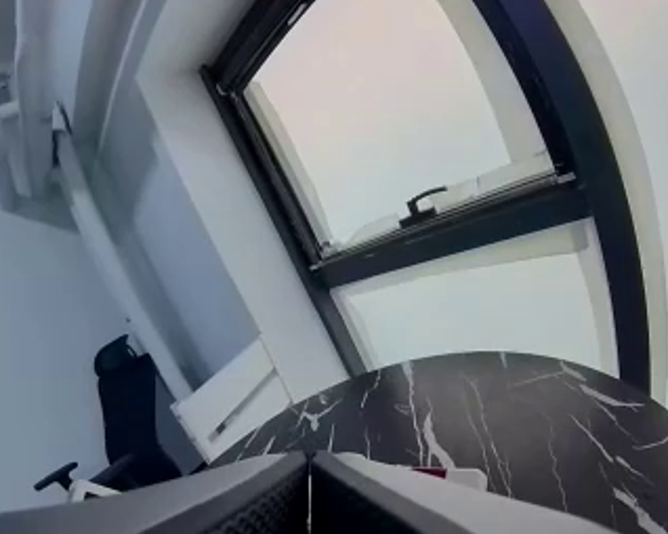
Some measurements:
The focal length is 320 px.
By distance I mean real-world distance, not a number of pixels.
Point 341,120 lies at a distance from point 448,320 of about 69.7 cm.
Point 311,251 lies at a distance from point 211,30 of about 82.8 cm.
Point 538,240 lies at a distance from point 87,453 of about 212.8 cm.
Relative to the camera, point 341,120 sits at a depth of 94.9 cm.
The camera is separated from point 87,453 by 121.7 cm.
